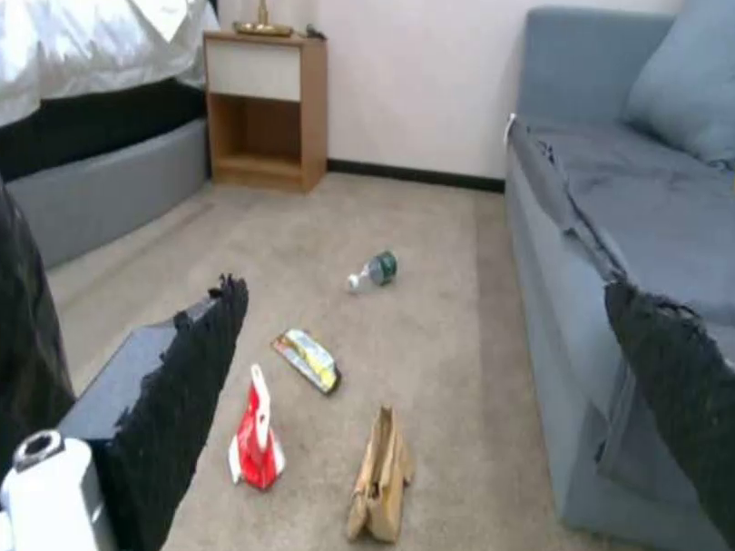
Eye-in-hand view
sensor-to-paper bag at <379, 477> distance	25.9 in
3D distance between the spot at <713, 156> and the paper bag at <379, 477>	39.5 in
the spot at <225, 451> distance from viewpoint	29.4 in
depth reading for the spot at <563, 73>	64.8 in
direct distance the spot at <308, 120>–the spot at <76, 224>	34.2 in
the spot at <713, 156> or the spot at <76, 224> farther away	the spot at <76, 224>
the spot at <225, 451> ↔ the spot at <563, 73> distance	60.9 in
